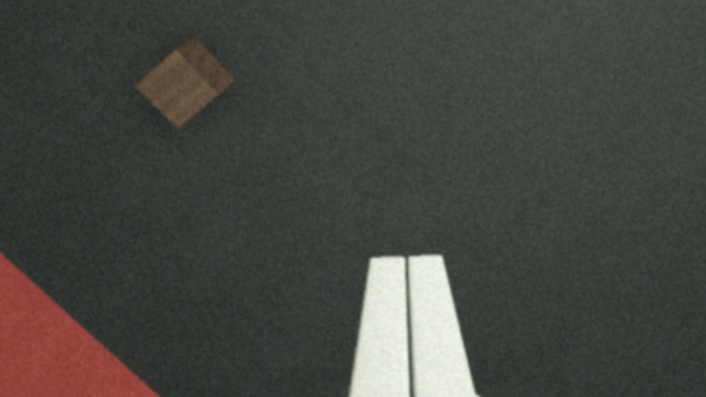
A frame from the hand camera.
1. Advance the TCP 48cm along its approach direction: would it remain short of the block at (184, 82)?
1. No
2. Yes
1.
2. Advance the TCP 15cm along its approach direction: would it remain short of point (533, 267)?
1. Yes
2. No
1.
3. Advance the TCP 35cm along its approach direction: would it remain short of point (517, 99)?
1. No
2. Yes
1.
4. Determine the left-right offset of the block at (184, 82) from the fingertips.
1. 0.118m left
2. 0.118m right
1.
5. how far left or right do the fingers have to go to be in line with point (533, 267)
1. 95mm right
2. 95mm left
1.
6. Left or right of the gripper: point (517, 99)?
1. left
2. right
2.
